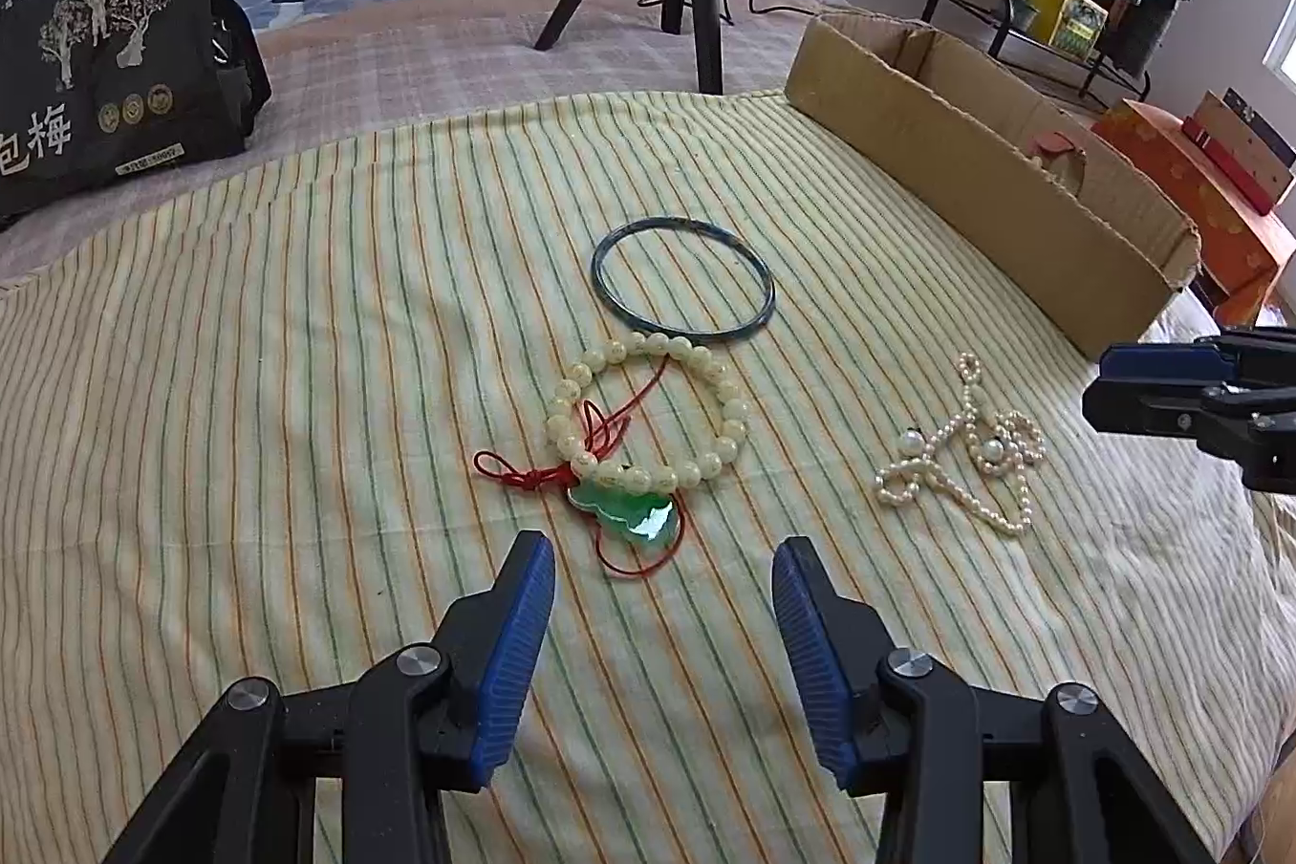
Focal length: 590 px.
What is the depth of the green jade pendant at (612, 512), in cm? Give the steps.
Physical size ≈ 2.9 cm
Opposite edges: (573, 503), (676, 527)
Size in the image = √((676 - 573)² + (527 - 503)²) = 106 px
Depth = focal length · physical size / size in the image = 590 · 2.9 / 106 = 16.1 cm
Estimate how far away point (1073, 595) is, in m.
0.165
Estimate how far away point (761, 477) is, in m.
0.173
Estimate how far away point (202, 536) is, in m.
0.127
